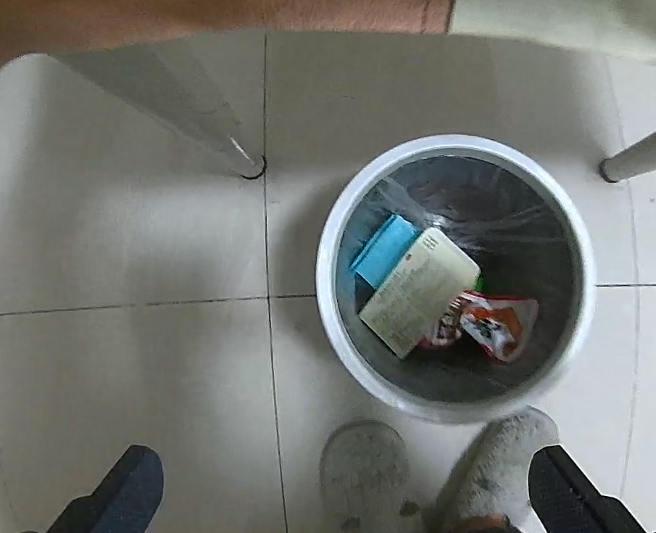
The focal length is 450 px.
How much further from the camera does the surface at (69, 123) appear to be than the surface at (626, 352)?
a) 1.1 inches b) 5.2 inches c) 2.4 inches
c)
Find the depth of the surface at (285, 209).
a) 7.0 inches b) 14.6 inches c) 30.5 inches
b)
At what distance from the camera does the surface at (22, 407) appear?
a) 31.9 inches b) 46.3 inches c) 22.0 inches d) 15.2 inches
d)
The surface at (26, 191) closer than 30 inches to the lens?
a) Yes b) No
a)
